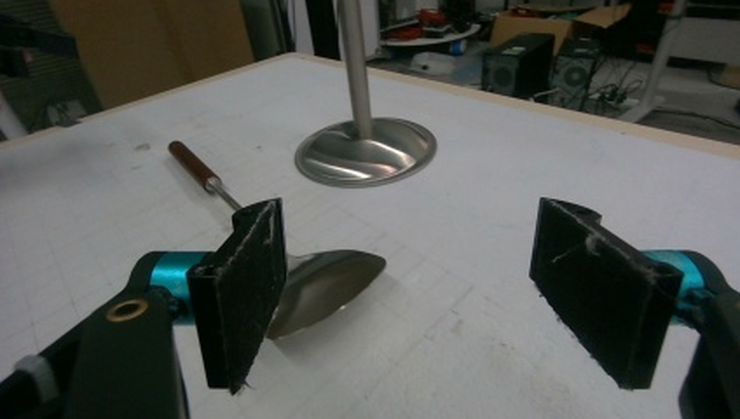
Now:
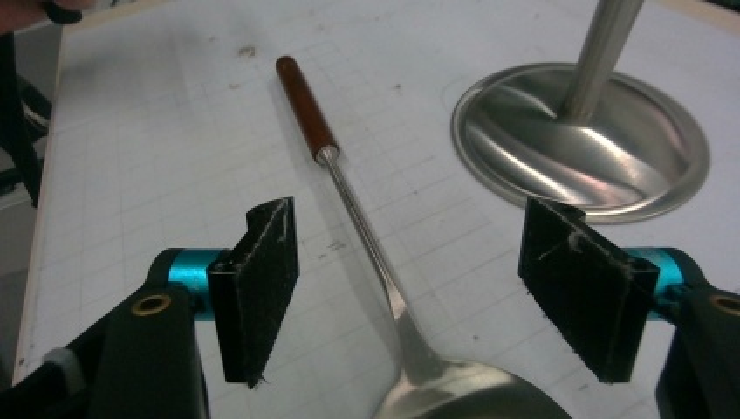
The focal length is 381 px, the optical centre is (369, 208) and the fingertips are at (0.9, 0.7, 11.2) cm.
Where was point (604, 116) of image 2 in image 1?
[378, 132]
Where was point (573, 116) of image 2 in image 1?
[360, 135]
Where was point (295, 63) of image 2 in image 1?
[183, 145]
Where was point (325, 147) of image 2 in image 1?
[210, 178]
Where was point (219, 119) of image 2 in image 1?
[127, 187]
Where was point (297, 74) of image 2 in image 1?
[185, 149]
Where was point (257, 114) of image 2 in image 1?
[157, 179]
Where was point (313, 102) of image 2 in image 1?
[200, 161]
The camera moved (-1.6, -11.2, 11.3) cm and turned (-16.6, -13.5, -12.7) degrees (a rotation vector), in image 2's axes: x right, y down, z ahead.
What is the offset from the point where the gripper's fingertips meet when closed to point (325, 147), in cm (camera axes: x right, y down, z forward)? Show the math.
Match in image 1: (210, 178)
Lens distortion: small
Corrected for the turn = (210, 178) rotated by (16.6, 13.5, 12.7) degrees = (322, 42)
Parallax in y = 42 - 147 = -105 px
Pixels from centre = 42 - 208 = -166 px
Depth = (focal length * move down - pixels from centre * move ahead) / parallax = (381 * (-11.2) - (-166) * 11.3) / (-105) = (-4267.2 - (-1875.8)) / (-105) = -2391.4 / (-105) = 22.8 cm
Right of the camera = (x - centre x) * depth / focal length = (325 - 369) * 22.8 / 381 = -2.6 cm
Down from the camera = (y - centre y) * depth / focal length = (147 - 208) * 22.8 / 381 = -3.7 cm
From the fingertips = (right, down, depth) - fingertips = (-2.6, -3.7, 22.8) - (0.9, 0.7, 11.2) = (-3.5, -4.4, 11.6) cm
Between the fingers? no
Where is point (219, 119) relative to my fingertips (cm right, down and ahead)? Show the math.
Match in image 1: (127, 187)
Lens distortion: small
Corrected for the turn = (127, 187) rotated by (16.6, 13.5, 12.7) degrees = (247, 38)
Parallax in y = 38 - 119 = -81 px
Pixels from centre = 38 - 208 = -170 px
Depth = (focal length * move down - pixels from centre * move ahead) / parallax = (381 * (-11.2) - (-170) * 11.3) / (-81) = (-4267.2 - (-1921)) / (-81) = -2346.2 / (-81) = 29.0 cm
Right of the camera = (x - centre x) * depth / focal length = (219 - 369) * 29.0 / 381 = -11.4 cm
Down from the camera = (y - centre y) * depth / focal length = (119 - 208) * 29.0 / 381 = -6.8 cm
From the fingertips = (right, down, depth) - fingertips = (-11.4, -6.8, 29.0) - (0.9, 0.7, 11.2) = (-12.3, -7.5, 17.8) cm
Between the fingers? no
